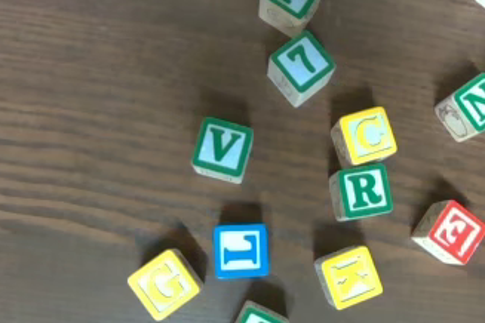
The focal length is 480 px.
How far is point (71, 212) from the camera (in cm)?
29.6
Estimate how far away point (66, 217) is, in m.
0.29
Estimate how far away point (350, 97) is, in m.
0.32
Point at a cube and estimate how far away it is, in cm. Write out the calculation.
Pixel: (163, 282)
Endpoints: (142, 301), (188, 266)
Size in the image = sqrt((188 - 142)**2 + (301 - 266)**2) = 58 px
True size ~ 3.2 cm
Depth = focal length * true size / size in the image = 480 * 3.2 / 58 = 26.5 cm
